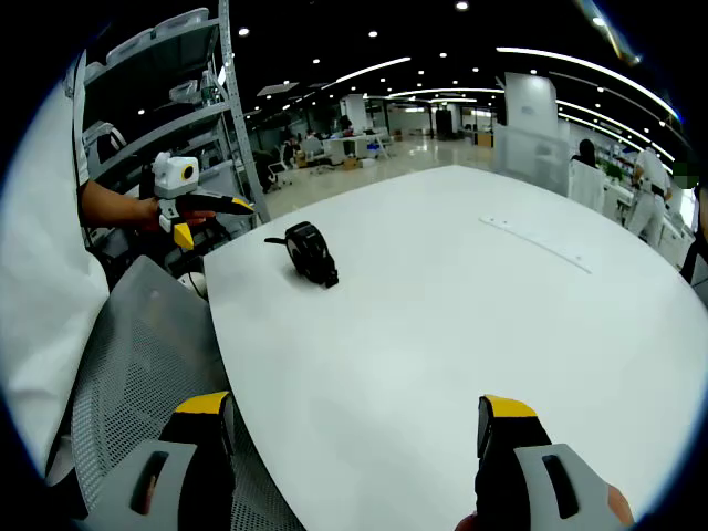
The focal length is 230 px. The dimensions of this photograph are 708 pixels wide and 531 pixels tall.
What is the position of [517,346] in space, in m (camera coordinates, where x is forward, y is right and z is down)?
(0.215, 0.182, 0.076)

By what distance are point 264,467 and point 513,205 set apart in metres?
0.729

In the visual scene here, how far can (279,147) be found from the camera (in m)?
4.797

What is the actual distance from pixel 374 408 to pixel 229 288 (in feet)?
1.159

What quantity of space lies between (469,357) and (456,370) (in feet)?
0.073

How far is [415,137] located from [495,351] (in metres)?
6.277

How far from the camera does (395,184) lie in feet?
2.460

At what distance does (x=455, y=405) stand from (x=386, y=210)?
0.475 metres

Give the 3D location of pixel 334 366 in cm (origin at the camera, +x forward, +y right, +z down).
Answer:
(23.9, -2.4, 9.2)

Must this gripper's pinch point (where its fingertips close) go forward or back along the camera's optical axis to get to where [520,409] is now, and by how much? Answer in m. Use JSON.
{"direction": "back", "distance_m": 0.049}

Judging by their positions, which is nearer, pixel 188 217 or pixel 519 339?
pixel 519 339

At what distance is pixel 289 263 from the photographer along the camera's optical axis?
439 millimetres

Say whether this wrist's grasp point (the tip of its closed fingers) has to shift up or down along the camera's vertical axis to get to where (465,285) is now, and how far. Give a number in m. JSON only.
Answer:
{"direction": "up", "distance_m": 0.054}

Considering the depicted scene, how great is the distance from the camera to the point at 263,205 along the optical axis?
107.8 centimetres

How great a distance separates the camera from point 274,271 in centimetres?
42.4

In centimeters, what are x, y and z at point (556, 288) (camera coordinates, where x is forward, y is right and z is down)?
(26.5, 30.9, 1.2)

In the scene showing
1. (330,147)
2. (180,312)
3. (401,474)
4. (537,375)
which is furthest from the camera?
(330,147)

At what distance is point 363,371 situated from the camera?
0.231m

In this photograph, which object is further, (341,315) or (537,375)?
(341,315)

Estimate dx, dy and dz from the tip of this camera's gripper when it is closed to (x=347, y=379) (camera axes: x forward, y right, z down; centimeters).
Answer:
(9.9, -1.4, 4.0)

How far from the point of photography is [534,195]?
0.561 metres

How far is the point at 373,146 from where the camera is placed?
4.404 m

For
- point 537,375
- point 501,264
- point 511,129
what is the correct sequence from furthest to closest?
point 511,129, point 501,264, point 537,375

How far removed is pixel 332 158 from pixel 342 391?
5107mm

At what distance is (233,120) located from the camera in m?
0.755

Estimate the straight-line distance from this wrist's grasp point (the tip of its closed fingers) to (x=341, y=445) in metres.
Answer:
0.098

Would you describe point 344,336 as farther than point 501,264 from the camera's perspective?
No
